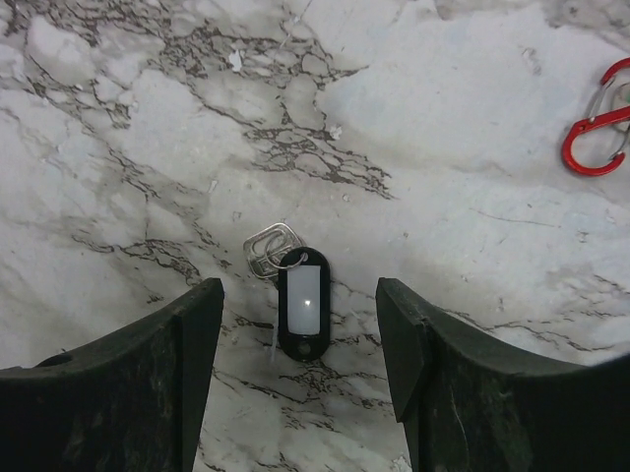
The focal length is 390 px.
Input: Measured only along the gripper's pointing direction, how far away from the fingertips is the black key tag, in cm?
Output: 1.0 centimeters.
Input: What's the approach-axis offset to the red carabiner from the fingertips, in cm?
Output: 5.1 centimeters.
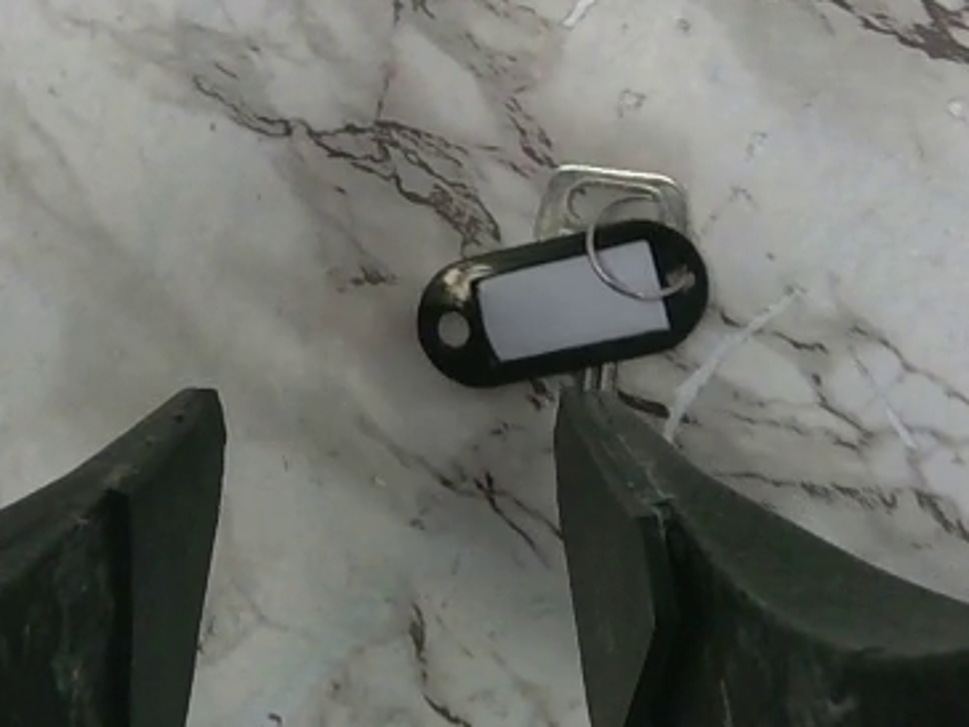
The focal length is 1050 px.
Input: Measured only along the gripper's pointing direction, how far away from the fingertips is the black key tag, in cm?
Output: 2.4 centimeters.
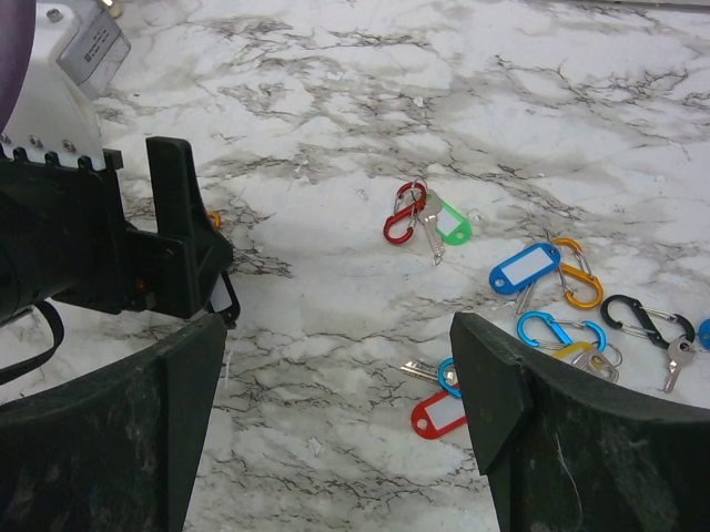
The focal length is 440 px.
Input: Measured only along the gripper's pointing direction, how far away from the fingertips is the key tag at (538, 259), in cm?
Output: 10.3 centimeters.
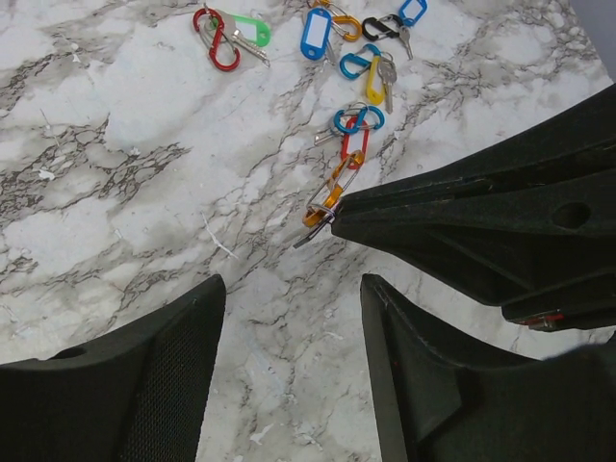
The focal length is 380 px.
Input: Measured only along the gripper's pointing direction, how far away from the fingertips is the red carabiner at (225, 67), in cm?
Output: 21.0 centimeters.
